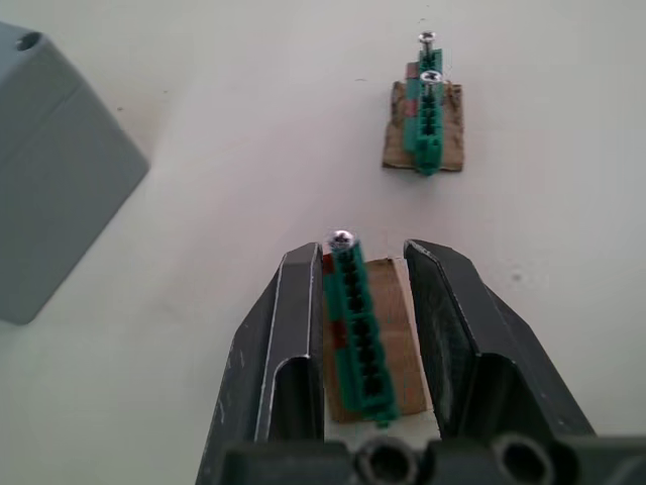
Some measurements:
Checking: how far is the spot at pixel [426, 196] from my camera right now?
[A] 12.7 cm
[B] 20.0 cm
[A] 12.7 cm
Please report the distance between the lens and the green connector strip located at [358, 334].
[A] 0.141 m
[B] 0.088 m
[B] 0.088 m
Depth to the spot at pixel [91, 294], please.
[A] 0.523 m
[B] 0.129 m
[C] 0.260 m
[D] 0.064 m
[B] 0.129 m
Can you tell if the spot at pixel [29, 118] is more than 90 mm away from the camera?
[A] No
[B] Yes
[B] Yes
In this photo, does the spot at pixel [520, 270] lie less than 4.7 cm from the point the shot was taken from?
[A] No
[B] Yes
[A] No
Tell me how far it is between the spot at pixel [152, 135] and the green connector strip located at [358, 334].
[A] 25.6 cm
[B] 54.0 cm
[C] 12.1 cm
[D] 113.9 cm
[C] 12.1 cm
